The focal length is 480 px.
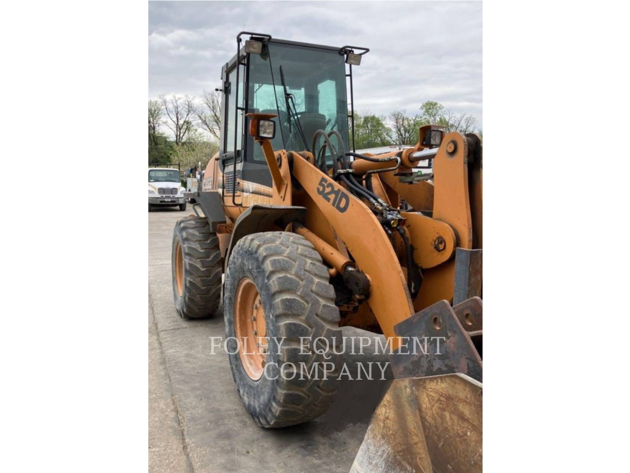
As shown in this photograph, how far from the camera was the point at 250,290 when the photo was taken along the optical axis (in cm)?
316

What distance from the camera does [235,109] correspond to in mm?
4074

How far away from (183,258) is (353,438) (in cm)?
279

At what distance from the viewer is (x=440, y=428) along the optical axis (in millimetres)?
1707

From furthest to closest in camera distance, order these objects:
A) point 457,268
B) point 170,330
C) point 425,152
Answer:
point 170,330 → point 425,152 → point 457,268

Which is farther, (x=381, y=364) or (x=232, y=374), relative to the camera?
(x=381, y=364)

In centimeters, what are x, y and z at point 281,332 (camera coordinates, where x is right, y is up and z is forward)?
(-17, -51, 253)

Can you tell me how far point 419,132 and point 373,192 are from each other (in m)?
0.55

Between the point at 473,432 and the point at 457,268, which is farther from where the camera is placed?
the point at 457,268

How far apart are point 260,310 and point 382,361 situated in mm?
1533

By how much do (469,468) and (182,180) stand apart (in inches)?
968

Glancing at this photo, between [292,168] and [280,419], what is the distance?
175 centimetres

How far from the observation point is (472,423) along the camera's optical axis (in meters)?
1.60

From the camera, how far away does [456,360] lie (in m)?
1.80

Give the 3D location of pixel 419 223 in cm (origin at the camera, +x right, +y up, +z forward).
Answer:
(64, 8, 291)

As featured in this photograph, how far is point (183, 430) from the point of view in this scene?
2.99 meters

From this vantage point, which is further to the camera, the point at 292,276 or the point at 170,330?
the point at 170,330

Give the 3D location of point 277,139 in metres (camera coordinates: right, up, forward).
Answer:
(-0.31, 0.79, 3.92)

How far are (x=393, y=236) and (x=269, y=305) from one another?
2.94 ft

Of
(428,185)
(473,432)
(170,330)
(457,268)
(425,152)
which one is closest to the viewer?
(473,432)

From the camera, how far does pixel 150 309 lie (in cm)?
580

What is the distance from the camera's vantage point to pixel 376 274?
109 inches

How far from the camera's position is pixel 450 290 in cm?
280
